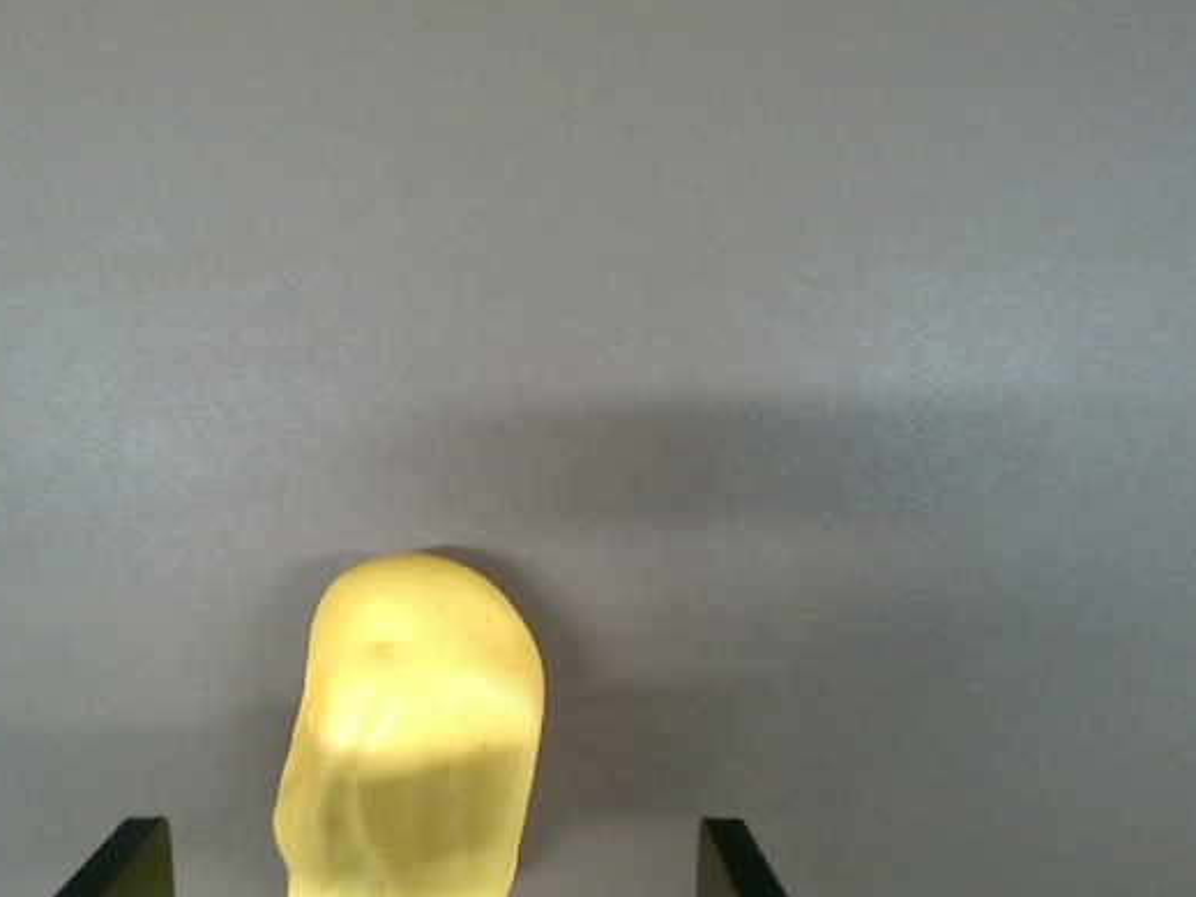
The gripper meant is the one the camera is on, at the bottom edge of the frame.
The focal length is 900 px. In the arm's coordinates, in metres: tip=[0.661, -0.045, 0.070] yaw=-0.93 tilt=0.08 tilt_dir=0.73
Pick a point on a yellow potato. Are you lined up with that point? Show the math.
Yellow potato: pixel (406, 778)
Going straight down, the gripper lands at: (444, 838)
Offset right in the image: about -0.007 m
Offset up in the image: about 0.014 m
Image right, in the arm's axes = (cos(yaw), sin(yaw)) = (cos(-0.93), sin(-0.93)) = (0.598, -0.802)
Image up, in the arm's axes = (-sin(yaw), cos(yaw)) = (0.802, 0.598)
Move = offset right * image right + offset up * image up = -0.007 * (0.598, -0.802) + 0.014 * (0.802, 0.598) = (0.007, 0.014) m
Target = tip + move = (0.661, -0.045) + (0.007, 0.014) = (0.668, -0.031) m
Distance to move = sqrt(0.007^2 + 0.014^2) = 0.016 m
Lined up (within 0.02 m)? 0.016 < 0.02, so yes
